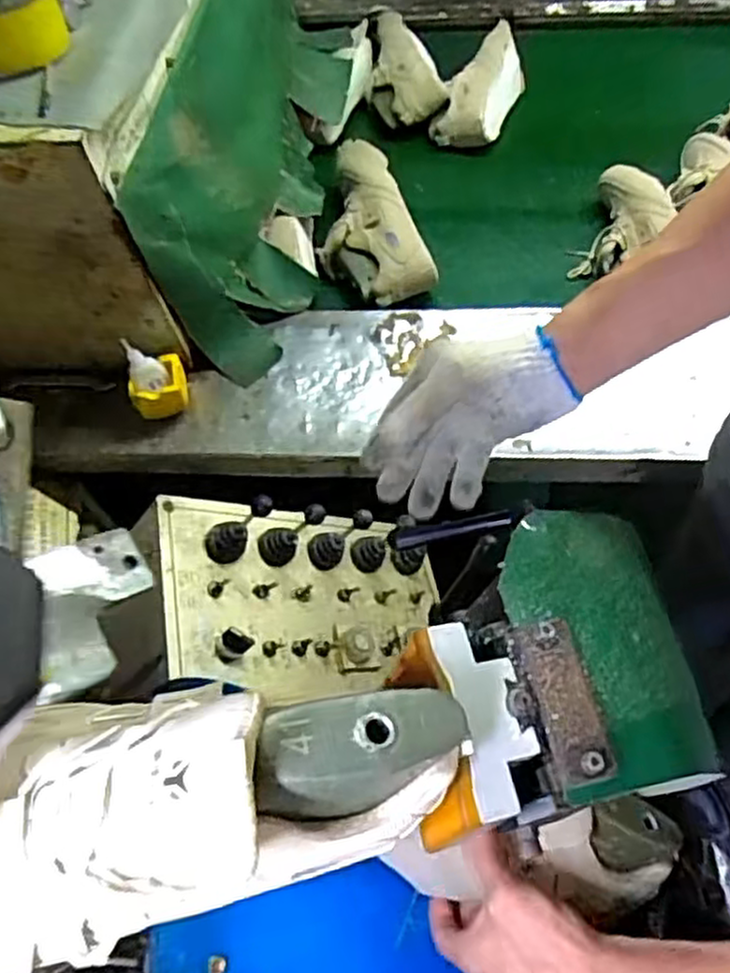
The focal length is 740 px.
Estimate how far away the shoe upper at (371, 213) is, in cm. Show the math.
Edge pixels: (343, 142), (416, 297)
Real size: about 25.3 cm
Size in the image = sqrt((416 - 343)^2 + (297 - 142)^2) = 171 px
Distance from the camera = focal length * real size / size in the image = 740 * 25.3 / 171 = 109.5 cm
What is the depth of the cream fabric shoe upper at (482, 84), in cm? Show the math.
Edge pixels: (508, 22), (439, 147)
Real size: about 24.8 cm
Size in the image = sqrt((508 - 439)^2 + (147 - 22)^2) = 143 px
Distance from the camera = focal length * real size / size in the image = 740 * 24.8 / 143 = 128.3 cm
